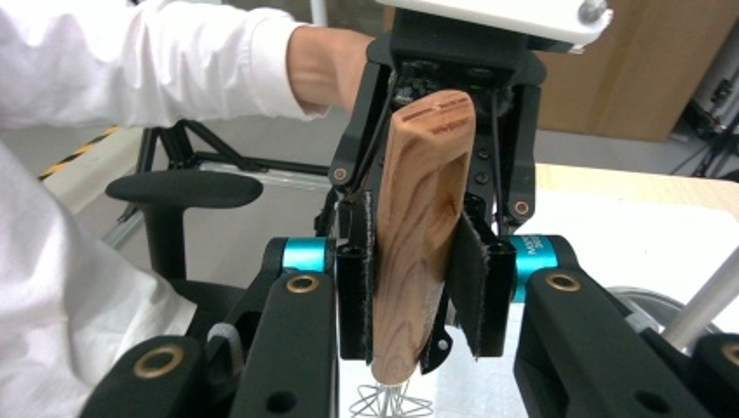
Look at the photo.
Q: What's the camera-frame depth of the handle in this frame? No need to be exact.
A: 3 inches.
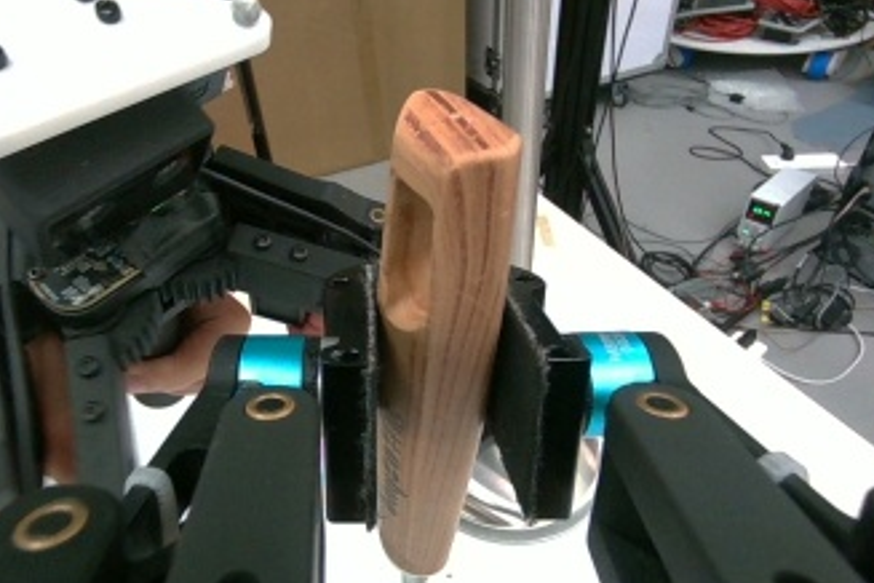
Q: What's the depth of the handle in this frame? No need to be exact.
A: 3 inches.
